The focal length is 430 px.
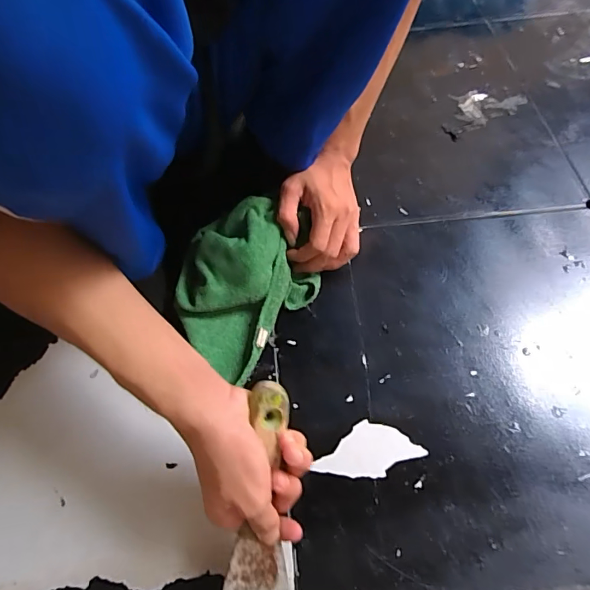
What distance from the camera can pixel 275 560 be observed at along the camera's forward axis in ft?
1.20

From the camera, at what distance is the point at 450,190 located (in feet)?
1.98

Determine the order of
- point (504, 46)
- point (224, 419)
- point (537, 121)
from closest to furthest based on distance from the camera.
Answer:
point (224, 419) < point (537, 121) < point (504, 46)

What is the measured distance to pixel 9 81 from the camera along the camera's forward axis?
13.6 cm

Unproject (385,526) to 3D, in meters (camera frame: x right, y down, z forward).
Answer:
(0.079, 0.206, 0.410)

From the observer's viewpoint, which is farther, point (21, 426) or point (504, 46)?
point (504, 46)

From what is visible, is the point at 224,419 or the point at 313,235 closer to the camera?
the point at 224,419

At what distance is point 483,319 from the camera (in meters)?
0.51

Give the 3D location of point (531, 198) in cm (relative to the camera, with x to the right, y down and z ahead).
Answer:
(30.6, -12.8, 59.1)

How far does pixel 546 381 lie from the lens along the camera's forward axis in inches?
18.74

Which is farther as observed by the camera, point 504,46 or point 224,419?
point 504,46

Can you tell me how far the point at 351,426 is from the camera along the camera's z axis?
45.0 centimetres

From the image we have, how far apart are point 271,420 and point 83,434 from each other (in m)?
0.23

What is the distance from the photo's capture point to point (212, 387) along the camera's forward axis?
13.04 inches

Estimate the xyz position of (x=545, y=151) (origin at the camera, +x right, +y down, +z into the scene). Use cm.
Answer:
(34.2, -20.1, 62.3)

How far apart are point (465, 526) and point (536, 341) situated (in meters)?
0.21

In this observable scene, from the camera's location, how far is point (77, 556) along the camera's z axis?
39.5 centimetres

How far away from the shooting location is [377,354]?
0.48 meters

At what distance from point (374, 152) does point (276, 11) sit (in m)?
0.31

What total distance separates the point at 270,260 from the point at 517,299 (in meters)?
0.28

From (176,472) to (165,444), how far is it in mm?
29

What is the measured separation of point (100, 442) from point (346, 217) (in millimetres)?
355

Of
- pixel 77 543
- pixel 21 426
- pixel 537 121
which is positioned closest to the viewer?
pixel 77 543
